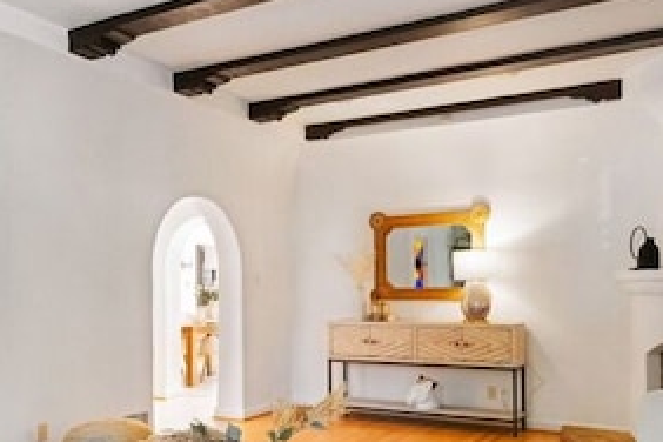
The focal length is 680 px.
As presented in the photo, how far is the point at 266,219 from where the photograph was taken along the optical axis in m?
6.35

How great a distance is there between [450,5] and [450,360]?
2781 mm

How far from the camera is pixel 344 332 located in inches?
235

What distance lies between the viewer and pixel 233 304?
5.97 metres

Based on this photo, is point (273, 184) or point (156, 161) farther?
point (273, 184)

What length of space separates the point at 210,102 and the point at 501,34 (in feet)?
7.62

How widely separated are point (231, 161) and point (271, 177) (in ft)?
2.11

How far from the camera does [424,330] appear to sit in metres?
5.66

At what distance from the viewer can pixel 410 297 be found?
6163mm

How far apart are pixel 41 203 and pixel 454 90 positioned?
3366 millimetres

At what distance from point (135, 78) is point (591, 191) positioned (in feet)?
11.7

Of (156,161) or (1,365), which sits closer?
(1,365)

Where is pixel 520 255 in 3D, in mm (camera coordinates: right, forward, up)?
(1542, 5790, -304)

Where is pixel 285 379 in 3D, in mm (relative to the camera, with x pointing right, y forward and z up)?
(-453, 6436, -1536)

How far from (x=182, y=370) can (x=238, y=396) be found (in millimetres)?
2212

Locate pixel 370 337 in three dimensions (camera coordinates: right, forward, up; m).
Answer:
(0.32, 5.86, -1.02)

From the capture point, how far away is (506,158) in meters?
5.90

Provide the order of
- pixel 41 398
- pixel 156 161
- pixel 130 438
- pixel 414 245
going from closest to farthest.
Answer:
pixel 130 438 → pixel 41 398 → pixel 156 161 → pixel 414 245

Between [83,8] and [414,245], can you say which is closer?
[83,8]

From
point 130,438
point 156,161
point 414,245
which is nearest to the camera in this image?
point 130,438

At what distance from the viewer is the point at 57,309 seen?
4.09 meters

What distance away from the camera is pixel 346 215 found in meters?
6.54

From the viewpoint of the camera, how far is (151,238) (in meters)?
4.87
